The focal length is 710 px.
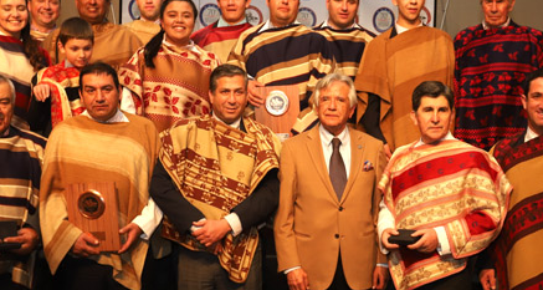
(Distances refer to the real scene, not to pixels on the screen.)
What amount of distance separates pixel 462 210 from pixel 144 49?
72.3 inches

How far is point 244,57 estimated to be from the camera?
3.95 m

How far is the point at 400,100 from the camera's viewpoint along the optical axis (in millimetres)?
3668

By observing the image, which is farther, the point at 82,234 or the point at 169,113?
the point at 169,113

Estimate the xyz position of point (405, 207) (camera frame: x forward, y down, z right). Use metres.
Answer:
(2.86, 0.25, 0.55)

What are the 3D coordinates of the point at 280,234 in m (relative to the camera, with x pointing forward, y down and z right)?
(3.00, 0.38, 0.04)

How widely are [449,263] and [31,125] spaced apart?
7.41ft

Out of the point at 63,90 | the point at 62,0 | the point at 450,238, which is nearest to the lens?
the point at 450,238

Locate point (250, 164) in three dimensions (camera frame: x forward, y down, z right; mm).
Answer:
(3036, 85, -89)

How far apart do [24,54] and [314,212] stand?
6.59 ft

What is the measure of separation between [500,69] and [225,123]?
156cm

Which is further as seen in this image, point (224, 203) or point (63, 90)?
point (63, 90)

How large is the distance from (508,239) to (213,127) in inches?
52.7

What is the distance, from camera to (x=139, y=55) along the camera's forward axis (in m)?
3.67

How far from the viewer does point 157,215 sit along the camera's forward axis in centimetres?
305

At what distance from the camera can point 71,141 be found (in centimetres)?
307

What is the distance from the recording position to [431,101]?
9.39ft

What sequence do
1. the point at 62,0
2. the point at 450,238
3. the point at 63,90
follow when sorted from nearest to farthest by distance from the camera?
the point at 450,238
the point at 63,90
the point at 62,0

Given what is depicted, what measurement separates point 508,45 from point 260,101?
1356 mm

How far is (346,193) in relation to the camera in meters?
2.99

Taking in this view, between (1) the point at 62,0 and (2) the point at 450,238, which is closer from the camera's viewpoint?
(2) the point at 450,238

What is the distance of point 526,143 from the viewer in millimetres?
2916

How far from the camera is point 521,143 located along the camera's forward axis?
2950 mm
